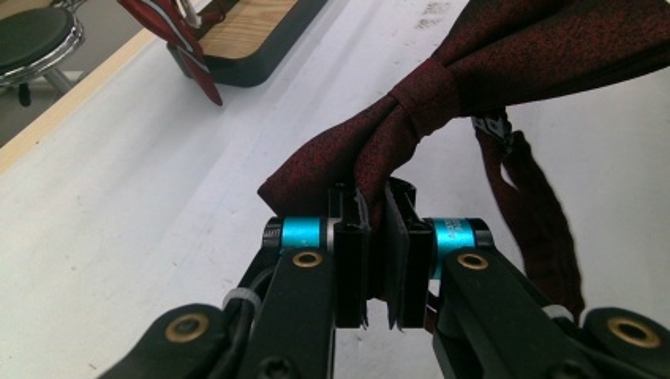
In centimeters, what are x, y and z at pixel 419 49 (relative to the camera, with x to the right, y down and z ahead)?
(7.6, -12.6, 30.8)

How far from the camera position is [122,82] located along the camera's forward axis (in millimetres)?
341

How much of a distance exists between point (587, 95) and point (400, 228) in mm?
258

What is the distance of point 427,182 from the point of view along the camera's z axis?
0.23 m

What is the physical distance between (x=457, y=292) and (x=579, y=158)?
0.21 metres

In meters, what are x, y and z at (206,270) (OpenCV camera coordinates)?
(-0.079, 0.050, 0.210)

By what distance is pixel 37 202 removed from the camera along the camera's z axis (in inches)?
10.34

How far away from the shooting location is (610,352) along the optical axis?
1.82 inches

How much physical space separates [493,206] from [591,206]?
56 mm

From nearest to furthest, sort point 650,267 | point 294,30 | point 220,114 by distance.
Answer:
1. point 650,267
2. point 220,114
3. point 294,30

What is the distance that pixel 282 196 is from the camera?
0.315 ft

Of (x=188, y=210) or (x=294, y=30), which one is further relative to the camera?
(x=294, y=30)

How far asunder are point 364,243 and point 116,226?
22.9 cm

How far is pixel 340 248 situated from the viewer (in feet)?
0.25

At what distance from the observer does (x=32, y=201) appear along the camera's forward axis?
264mm

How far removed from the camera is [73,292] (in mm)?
214

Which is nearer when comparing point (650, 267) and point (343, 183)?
point (343, 183)

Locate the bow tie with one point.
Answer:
(443,95)
